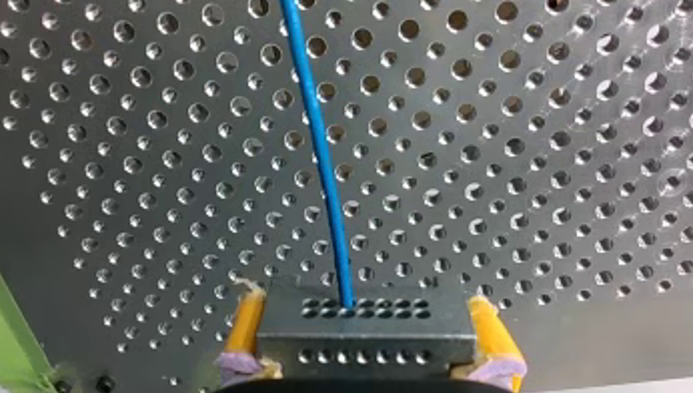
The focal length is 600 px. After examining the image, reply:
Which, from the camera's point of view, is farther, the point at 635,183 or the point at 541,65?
the point at 635,183

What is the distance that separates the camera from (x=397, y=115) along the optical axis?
0.899 ft

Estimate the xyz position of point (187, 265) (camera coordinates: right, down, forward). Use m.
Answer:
(-0.085, 0.037, 0.322)

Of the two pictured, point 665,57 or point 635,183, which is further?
point 635,183

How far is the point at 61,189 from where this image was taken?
1.000ft

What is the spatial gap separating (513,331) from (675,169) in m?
0.12

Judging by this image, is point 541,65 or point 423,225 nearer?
point 541,65

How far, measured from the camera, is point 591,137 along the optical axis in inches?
10.72

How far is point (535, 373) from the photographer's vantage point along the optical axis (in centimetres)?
34.1

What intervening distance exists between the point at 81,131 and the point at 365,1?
0.489 feet

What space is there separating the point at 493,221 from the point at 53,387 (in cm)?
28.5

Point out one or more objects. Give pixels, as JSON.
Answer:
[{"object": "small grey connector", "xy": [363, 345]}, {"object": "thin blue cable", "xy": [319, 139]}]

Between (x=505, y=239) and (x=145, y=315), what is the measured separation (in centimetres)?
20.4

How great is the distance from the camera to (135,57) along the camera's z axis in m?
0.27

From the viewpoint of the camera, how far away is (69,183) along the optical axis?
303 millimetres

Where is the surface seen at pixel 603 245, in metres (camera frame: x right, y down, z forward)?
(0.130, 0.025, 0.301)

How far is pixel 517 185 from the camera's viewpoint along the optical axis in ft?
0.95

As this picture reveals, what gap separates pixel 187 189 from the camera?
0.30m
